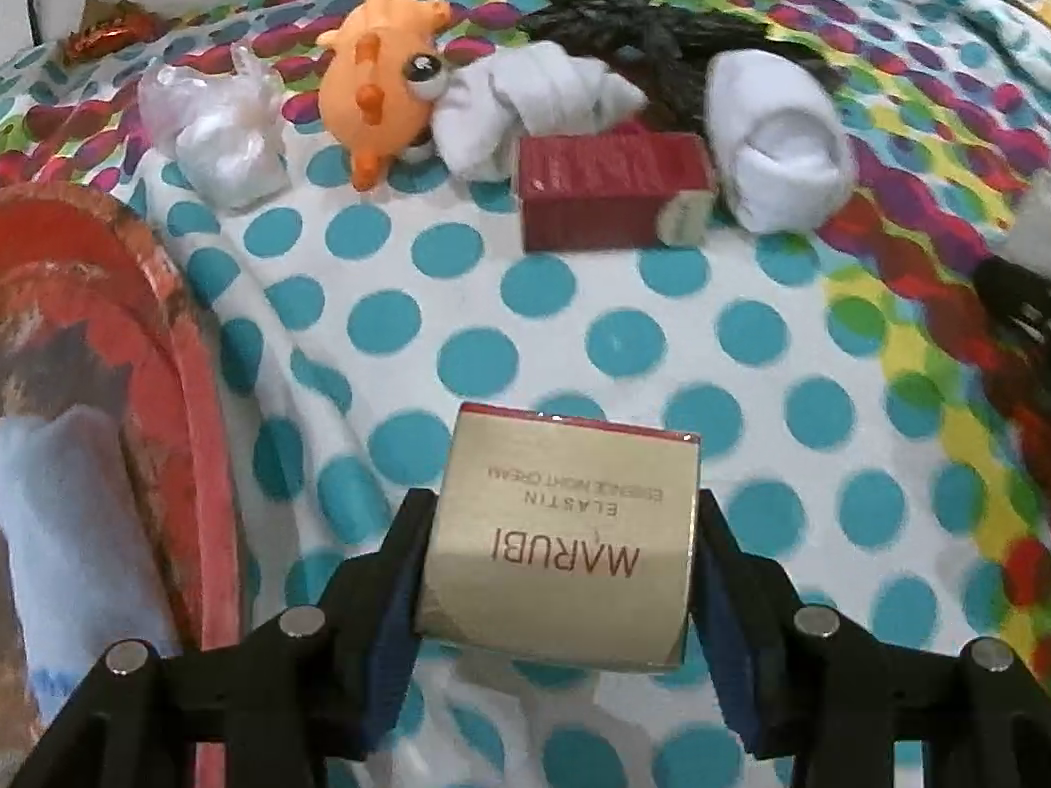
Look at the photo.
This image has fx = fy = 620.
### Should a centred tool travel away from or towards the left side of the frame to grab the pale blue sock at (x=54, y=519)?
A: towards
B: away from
A

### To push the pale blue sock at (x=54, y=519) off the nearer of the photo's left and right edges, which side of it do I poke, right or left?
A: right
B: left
A

